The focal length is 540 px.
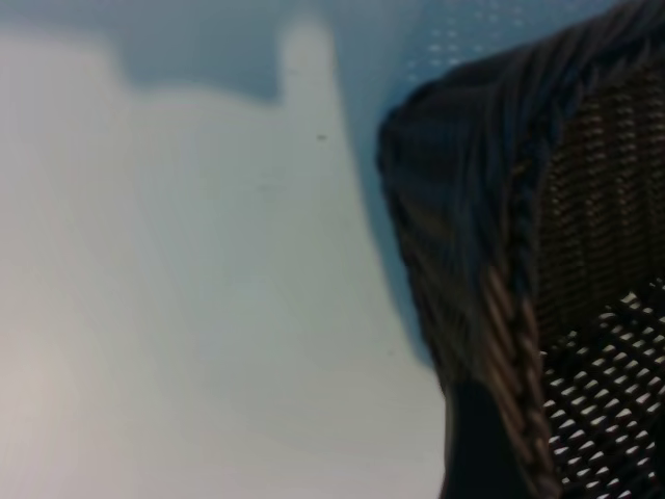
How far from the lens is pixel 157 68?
15.4 centimetres

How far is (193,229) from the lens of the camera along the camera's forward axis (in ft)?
0.56

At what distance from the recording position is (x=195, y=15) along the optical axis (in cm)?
15.3

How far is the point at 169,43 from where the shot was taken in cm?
15.3

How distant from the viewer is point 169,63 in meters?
0.15

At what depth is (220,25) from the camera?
0.516 ft

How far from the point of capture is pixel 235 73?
0.16 meters

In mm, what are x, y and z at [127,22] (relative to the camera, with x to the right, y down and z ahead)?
(-57, -58, 147)

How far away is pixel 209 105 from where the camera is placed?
0.535ft

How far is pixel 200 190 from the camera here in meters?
0.17
